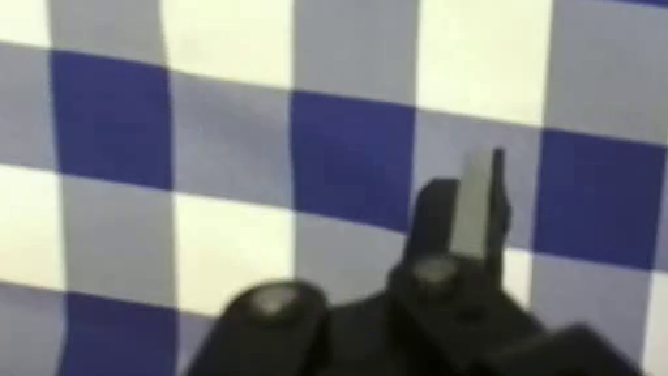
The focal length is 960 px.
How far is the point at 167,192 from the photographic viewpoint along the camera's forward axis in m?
0.337

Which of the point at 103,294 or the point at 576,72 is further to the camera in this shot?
the point at 103,294

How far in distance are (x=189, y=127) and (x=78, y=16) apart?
0.158ft

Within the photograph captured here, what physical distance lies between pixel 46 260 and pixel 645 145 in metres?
0.208

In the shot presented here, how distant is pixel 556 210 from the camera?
30.2cm

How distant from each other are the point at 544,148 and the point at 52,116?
16.1 centimetres

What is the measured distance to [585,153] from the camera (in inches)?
11.51

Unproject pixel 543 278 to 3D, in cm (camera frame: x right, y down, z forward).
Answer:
(6.8, 3.0, 31.2)

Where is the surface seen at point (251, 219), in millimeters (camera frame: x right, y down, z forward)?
(-26, 10, 333)

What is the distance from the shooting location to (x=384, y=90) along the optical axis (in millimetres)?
303

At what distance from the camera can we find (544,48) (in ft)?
0.931

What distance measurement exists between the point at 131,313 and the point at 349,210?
0.292 feet

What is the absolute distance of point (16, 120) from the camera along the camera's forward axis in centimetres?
34.2

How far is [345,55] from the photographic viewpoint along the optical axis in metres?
0.302

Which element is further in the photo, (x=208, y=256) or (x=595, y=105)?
(x=208, y=256)

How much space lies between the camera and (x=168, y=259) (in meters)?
0.347

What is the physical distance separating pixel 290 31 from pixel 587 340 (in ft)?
0.719

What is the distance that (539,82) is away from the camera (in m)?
0.288

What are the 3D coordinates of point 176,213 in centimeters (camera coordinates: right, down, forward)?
(-5.0, 0.8, 33.9)

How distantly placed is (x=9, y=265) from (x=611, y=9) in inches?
8.82

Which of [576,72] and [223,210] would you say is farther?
[223,210]
